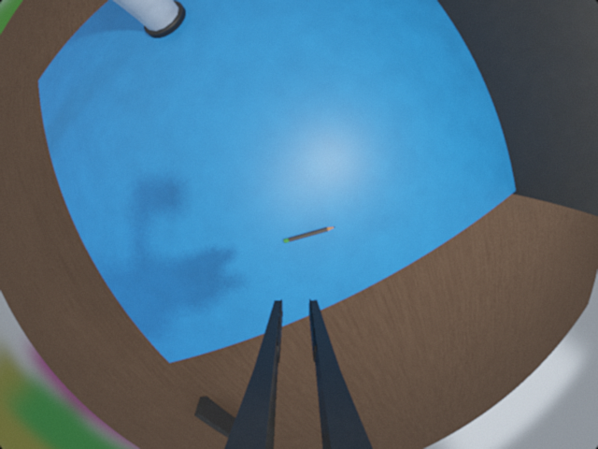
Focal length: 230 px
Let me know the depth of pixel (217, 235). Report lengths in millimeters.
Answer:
392
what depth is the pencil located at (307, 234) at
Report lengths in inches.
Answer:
15.3
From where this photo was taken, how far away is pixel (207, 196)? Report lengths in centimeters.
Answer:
37.5
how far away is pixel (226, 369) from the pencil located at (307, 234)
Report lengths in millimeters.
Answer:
1452
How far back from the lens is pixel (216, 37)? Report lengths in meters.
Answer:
0.303
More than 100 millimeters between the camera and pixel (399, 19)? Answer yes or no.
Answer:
Yes
